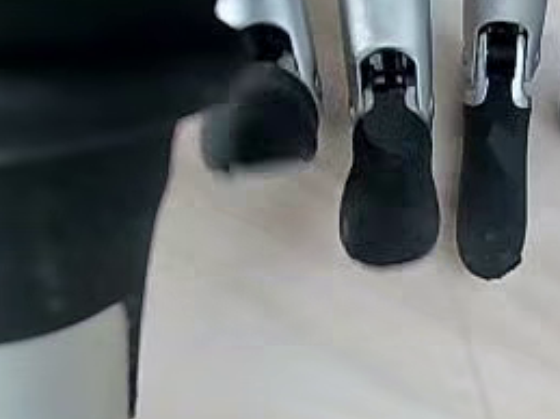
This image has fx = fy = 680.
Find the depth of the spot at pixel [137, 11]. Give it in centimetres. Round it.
5

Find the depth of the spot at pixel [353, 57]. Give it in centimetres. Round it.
13

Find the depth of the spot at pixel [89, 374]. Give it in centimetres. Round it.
6

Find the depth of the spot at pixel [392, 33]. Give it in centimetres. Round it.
12

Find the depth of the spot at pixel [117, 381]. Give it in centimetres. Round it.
7

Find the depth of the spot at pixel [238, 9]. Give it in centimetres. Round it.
13

